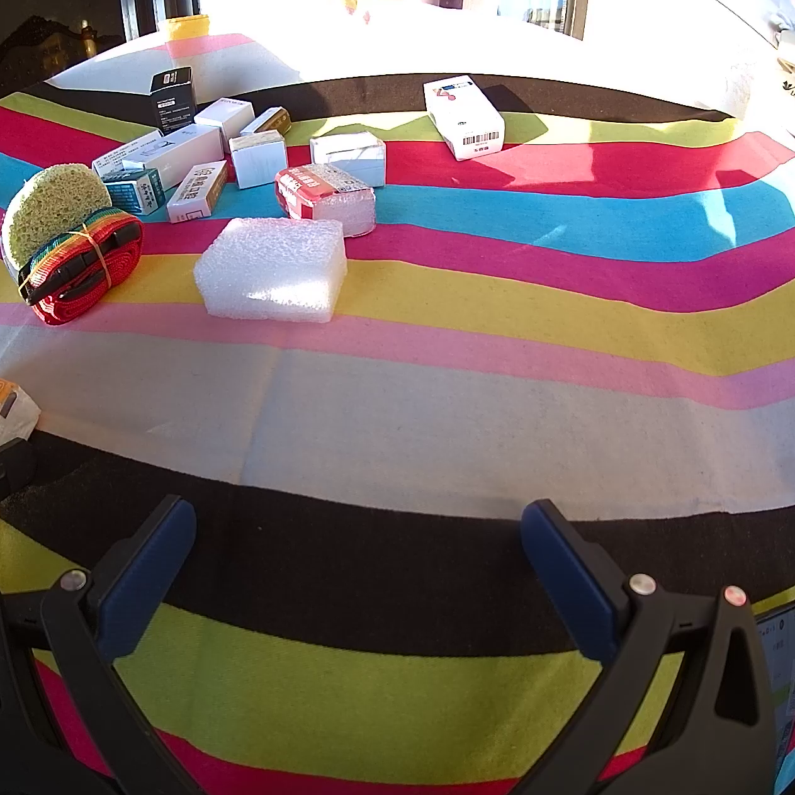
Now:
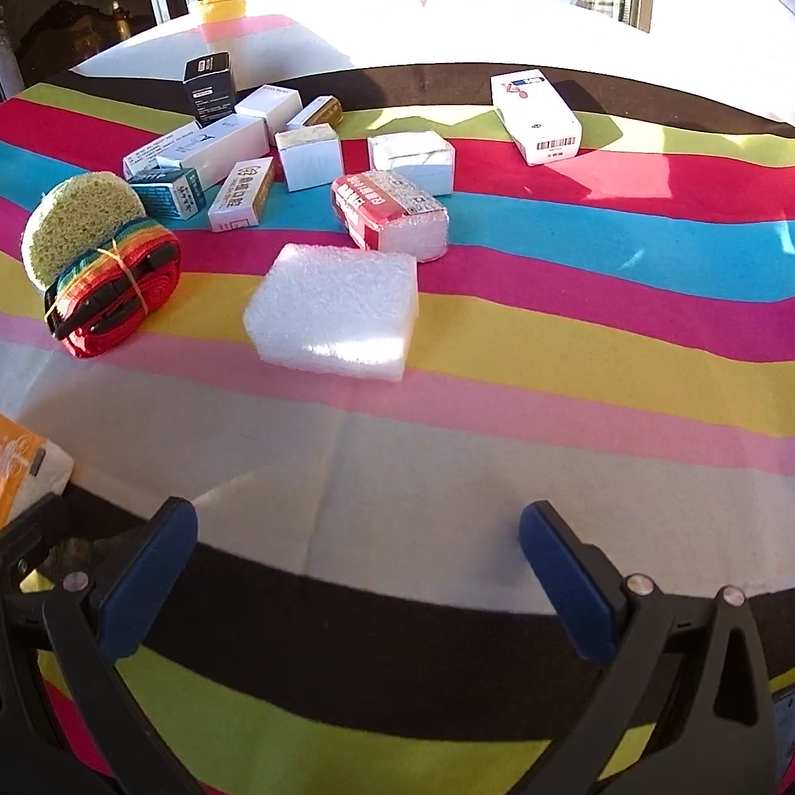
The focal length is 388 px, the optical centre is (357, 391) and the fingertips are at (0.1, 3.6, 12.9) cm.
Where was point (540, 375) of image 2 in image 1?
[458, 318]
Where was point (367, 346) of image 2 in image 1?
[297, 289]
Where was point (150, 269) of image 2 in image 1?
[115, 245]
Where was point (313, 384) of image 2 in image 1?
[253, 329]
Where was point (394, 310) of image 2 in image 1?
[321, 256]
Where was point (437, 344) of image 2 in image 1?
[362, 296]
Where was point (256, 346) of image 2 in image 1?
[204, 300]
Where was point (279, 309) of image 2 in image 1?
[224, 261]
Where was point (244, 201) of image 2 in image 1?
[199, 194]
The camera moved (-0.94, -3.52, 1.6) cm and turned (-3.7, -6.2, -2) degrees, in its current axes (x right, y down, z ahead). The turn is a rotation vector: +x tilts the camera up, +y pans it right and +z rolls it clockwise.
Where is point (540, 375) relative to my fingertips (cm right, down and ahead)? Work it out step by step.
In image 1: (458, 318)
Lens distortion: small
Without the rotation = (458, 318) rotated by (3.7, 6.2, 2) degrees = (509, 293)
Disparity in y = 293 - 375 = -82 px
Pixels from centre = 293 - 391 = -98 px
Depth = (focal length · move down - pixels from centre · move ahead) / disparity = (388 · (-3.52) - (-98) · 1.6) / (-82) = (-1365.76 - (-156.8)) / (-82) = -1208.96 / (-82) = 14.7 cm
Right of the camera ≈ 7.5 cm
Down from the camera ≈ -0.7 cm
From the fingertips = (right, down, depth) - fingertips = (7.5, -0.7, 14.7) - (0.1, 3.6, 12.9) = (7.4, -4.3, 1.8) cm
If I closed now, would that point be between the fingertips? no
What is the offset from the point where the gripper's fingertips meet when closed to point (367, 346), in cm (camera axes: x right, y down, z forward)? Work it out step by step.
In image 1: (297, 289)
Lens distortion: small
Without the rotation = (297, 289) rotated by (3.7, 6.2, 2) degrees = (343, 262)
Disparity in y = 262 - 346 = -84 px
Pixels from centre = 262 - 391 = -129 px
Depth = (focal length · move down - pixels from centre · move ahead) / disparity = (388 · (-3.52) - (-129) · 1.6) / (-84) = (-1365.76 - (-206.4)) / (-84) = -1159.36 / (-84) = 13.8 cm
Right of the camera = (x - centre x) · depth / focal length = (367 - 357) · 13.8 / 388 = 0.4 cm
Down from the camera = (y - centre y) · depth / focal length = (346 - 391) · 13.8 / 388 = -1.6 cm
From the fingertips = (right, down, depth) - fingertips = (0.4, -1.6, 13.8) - (0.1, 3.6, 12.9) = (0.3, -5.2, 0.9) cm
If I closed now, would that point be between the fingertips? no
